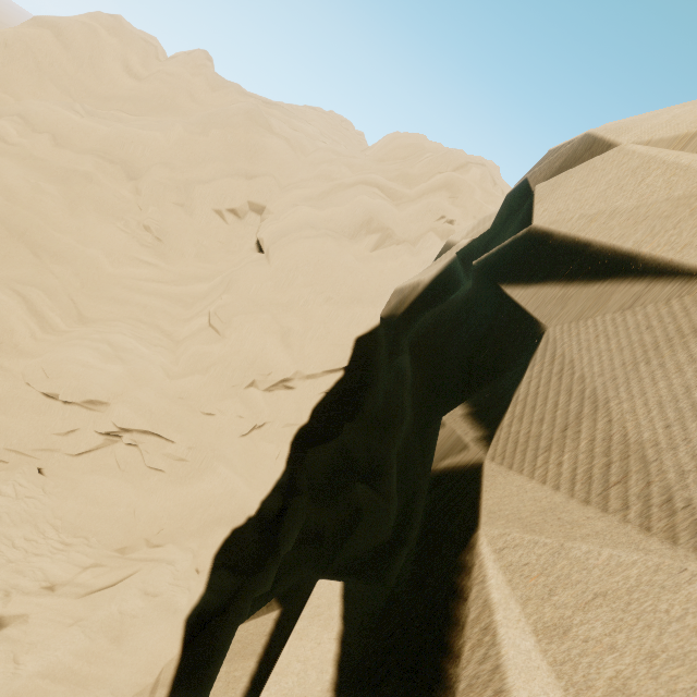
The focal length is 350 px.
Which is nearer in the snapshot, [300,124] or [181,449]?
[181,449]

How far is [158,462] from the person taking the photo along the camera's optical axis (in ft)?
33.6

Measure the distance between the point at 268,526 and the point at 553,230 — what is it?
10.9 metres

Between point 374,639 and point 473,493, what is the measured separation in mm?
897

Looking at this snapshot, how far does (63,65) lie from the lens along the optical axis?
45.8 feet

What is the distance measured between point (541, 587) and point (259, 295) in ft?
34.2

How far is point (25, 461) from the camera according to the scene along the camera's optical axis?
9.94 meters

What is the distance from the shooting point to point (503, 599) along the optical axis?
1.07m

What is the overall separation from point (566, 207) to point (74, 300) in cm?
1350

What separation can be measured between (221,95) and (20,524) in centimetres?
1702

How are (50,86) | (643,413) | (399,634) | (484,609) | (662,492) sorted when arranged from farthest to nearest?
(50,86), (399,634), (643,413), (484,609), (662,492)

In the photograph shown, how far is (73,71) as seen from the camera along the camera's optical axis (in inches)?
555

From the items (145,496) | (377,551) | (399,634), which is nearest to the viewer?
(399,634)

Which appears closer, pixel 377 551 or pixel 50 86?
pixel 377 551

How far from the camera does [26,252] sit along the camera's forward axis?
10.7 m

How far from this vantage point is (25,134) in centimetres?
1220

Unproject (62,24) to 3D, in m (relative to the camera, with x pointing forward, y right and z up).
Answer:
(13.73, -11.27, 12.77)

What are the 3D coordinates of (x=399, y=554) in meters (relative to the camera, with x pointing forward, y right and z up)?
(2.87, 0.42, -1.70)

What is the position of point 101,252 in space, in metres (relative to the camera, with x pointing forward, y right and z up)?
(11.71, -8.29, 3.24)

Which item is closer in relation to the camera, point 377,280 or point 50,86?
point 377,280

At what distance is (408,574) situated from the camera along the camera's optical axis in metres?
1.84

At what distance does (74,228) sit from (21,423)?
6368 mm

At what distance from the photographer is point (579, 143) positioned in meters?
2.60
